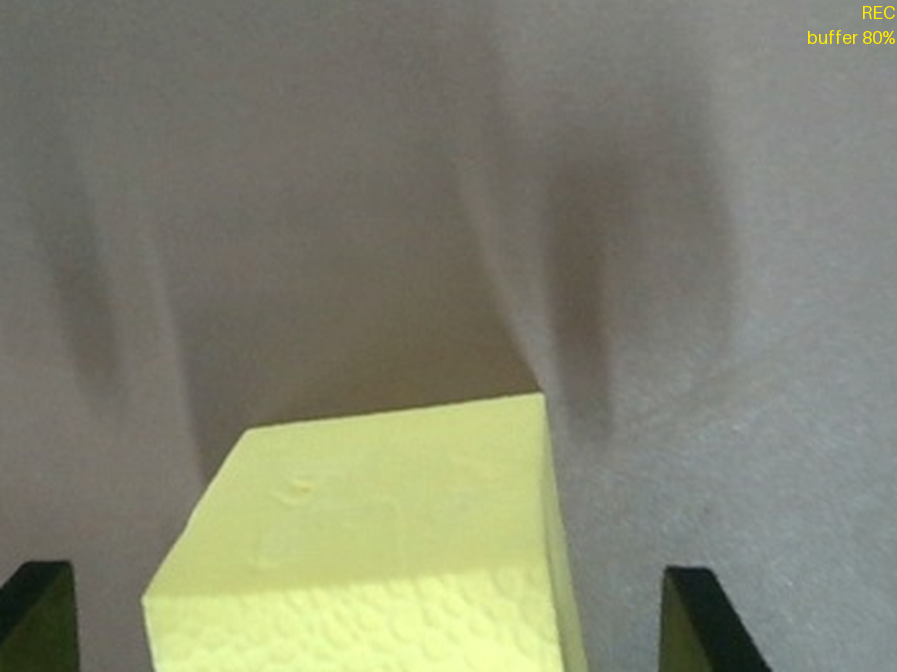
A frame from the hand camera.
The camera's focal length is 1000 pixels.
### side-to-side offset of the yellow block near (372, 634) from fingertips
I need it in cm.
Right by 0.3 cm

